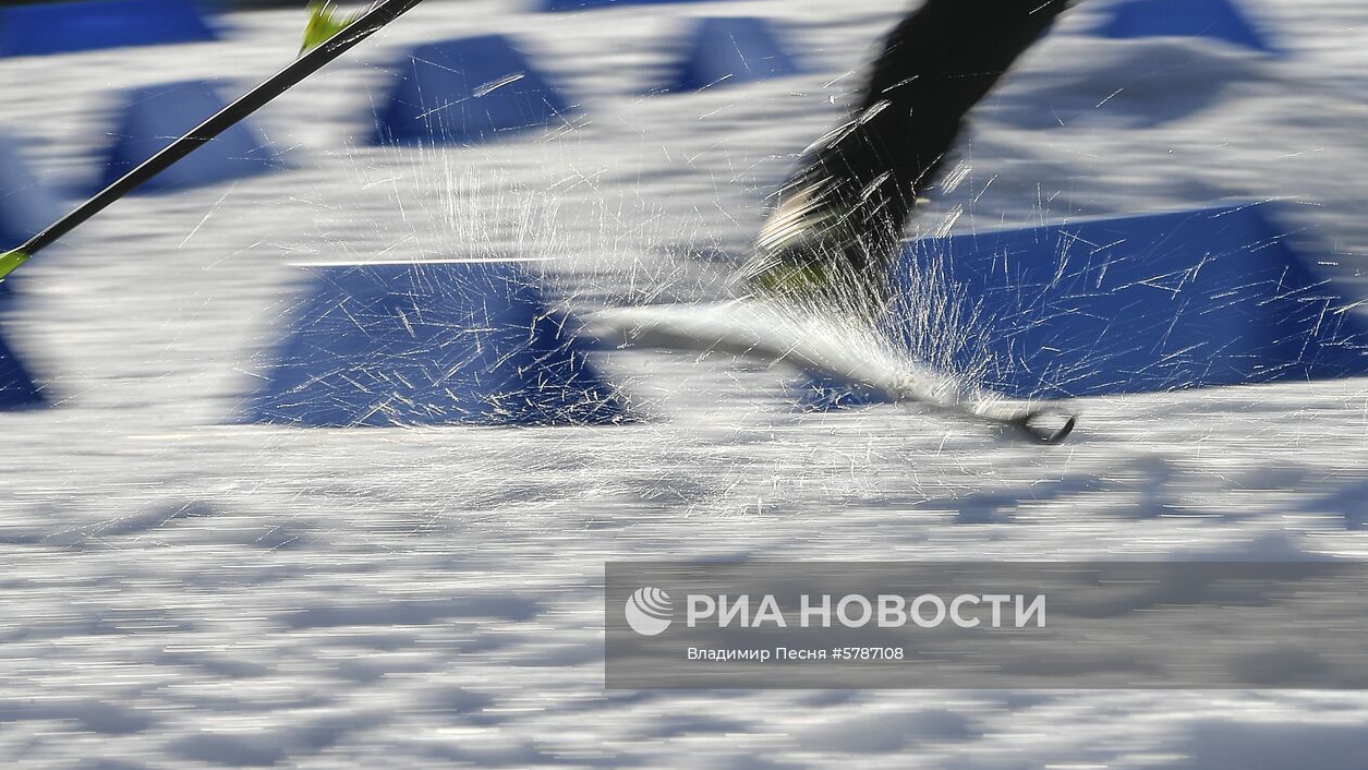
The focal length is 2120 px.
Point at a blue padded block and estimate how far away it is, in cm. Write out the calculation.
Pixel: (433, 353)
Edges: (280, 350), (585, 353)
Span in pixels = sqrt((585 - 280)^2 + (353 - 350)^2) = 305 px
Actual span: about 35.9 cm
Distance = focal length * actual span / span in pixels = 2120 * 35.9 / 305 = 249.5 cm
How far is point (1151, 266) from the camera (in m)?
2.590
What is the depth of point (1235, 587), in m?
1.981
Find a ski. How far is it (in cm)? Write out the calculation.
Pixel: (825, 358)
Edges: (596, 312), (1073, 422)
Span in pixels = sqrt((1073 - 596)^2 + (422 - 312)^2) = 490 px
Actual span: about 52.8 cm
Distance = focal length * actual span / span in pixels = 2120 * 52.8 / 490 = 228.4 cm
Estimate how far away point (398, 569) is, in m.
2.069
